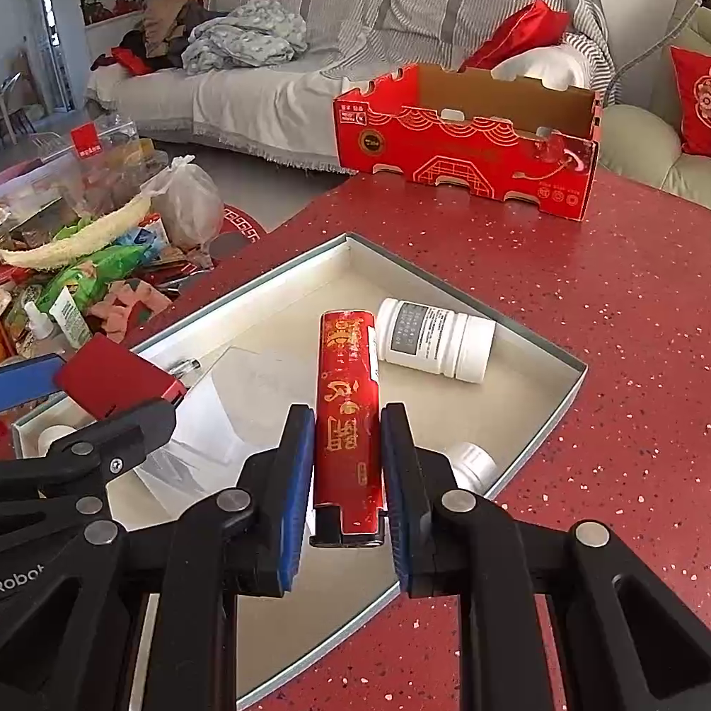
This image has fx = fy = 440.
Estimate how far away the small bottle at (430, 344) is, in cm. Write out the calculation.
Actual size ≈ 3.6 cm
Endpoints: (424, 370), (439, 309)
Size in the image = √((439 - 424)² + (370 - 309)²) = 63 px
Depth = focal length · actual size / size in the image = 440 · 3.6 / 63 = 25.1 cm
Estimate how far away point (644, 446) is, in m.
0.212
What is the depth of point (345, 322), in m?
0.144
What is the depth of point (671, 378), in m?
0.245
